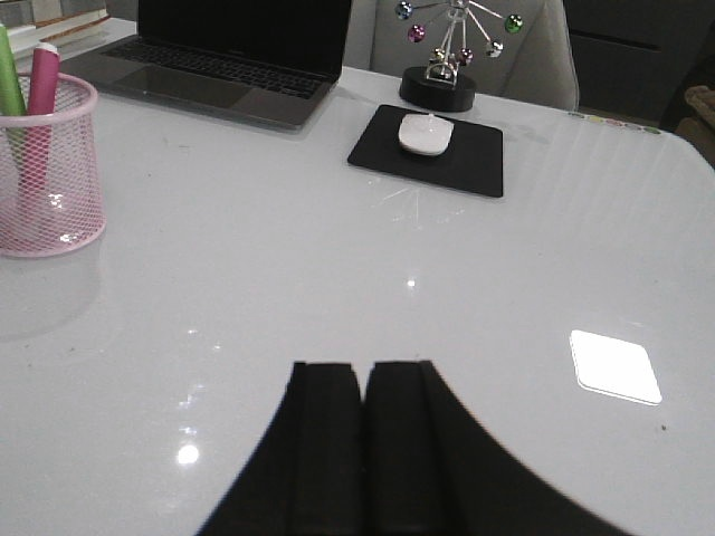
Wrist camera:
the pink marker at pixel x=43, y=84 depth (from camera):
357 mm
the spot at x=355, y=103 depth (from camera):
728 mm
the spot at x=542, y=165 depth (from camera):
649 mm
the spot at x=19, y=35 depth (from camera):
646 mm
